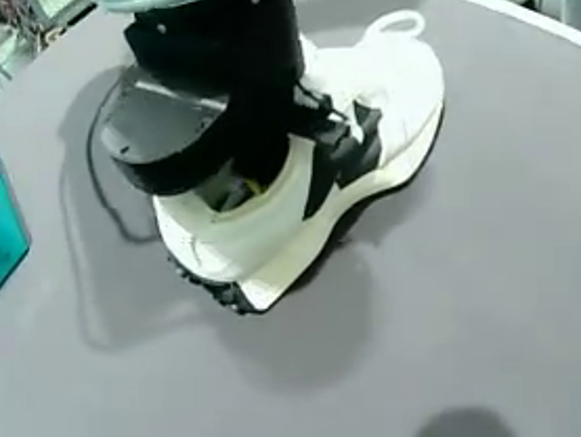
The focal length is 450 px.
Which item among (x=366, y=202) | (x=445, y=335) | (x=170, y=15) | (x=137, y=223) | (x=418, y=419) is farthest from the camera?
(x=137, y=223)

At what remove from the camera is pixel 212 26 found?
0.607ft

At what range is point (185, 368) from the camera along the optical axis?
1.077ft

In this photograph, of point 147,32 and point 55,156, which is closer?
point 147,32

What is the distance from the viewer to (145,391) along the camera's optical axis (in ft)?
1.075

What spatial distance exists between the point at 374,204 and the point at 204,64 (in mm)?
207

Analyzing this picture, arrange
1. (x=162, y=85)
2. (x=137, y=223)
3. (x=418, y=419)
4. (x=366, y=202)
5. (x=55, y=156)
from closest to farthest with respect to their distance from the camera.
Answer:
(x=162, y=85), (x=418, y=419), (x=366, y=202), (x=137, y=223), (x=55, y=156)

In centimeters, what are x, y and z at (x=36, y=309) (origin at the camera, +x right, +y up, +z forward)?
(-27.8, -8.3, 41.9)

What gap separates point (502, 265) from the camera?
0.300 metres

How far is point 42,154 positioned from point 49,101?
6.29 inches

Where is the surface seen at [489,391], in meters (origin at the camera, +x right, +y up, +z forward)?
(0.130, -0.110, 0.253)

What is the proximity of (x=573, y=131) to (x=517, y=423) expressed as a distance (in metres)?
0.275

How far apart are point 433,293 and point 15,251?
1.519 ft

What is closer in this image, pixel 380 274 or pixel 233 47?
pixel 233 47

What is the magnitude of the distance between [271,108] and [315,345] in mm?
169

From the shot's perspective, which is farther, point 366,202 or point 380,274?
point 366,202

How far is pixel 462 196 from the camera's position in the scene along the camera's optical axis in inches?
13.50

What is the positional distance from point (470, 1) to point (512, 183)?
324 millimetres

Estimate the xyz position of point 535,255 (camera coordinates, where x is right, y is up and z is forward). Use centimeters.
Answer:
(18.2, -2.2, 29.6)

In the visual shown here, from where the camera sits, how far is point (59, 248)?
1.497 feet

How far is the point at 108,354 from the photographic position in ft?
1.177

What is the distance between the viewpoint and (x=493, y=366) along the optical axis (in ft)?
0.857

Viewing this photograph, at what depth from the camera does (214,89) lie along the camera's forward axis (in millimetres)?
202
